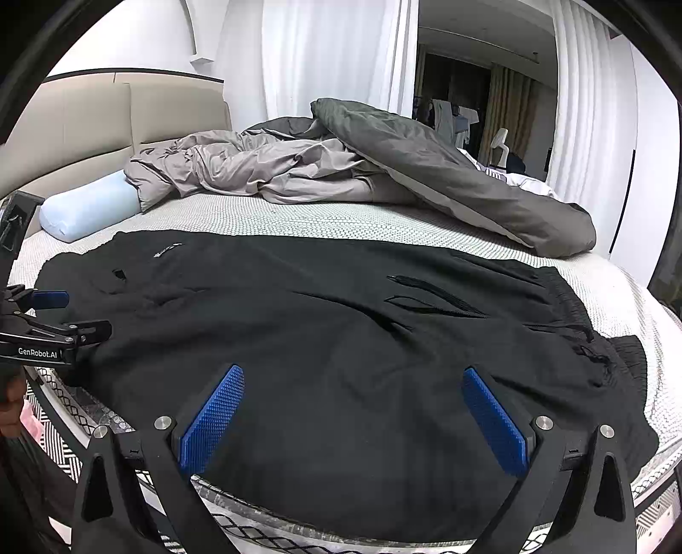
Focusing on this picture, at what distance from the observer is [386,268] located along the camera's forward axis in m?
0.377

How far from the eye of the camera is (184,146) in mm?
835

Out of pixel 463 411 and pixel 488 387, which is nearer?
pixel 488 387

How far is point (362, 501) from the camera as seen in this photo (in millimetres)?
110

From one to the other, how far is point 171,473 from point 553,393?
24.6 centimetres

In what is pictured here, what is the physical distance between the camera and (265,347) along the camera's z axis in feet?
0.678

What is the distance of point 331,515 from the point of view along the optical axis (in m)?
0.103

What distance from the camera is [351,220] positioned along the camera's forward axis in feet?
2.036

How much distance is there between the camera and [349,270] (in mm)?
357

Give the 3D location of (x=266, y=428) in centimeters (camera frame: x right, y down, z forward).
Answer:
(-5.3, 8.9, 14.7)

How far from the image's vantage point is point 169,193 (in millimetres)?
798

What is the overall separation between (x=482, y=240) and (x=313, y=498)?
0.652 m

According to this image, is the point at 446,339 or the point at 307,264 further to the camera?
the point at 307,264

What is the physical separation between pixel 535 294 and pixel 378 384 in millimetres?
276

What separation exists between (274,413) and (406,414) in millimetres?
89

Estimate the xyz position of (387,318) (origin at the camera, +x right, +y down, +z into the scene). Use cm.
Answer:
(3.7, 2.6, 24.2)

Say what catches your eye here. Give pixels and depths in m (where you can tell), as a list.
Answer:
- elastic waistband (571, 298): 0.270 m
- beige headboard (85, 119)
- crumpled grey duvet (341, 170): 0.726 m

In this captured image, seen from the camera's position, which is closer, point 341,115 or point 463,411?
point 463,411
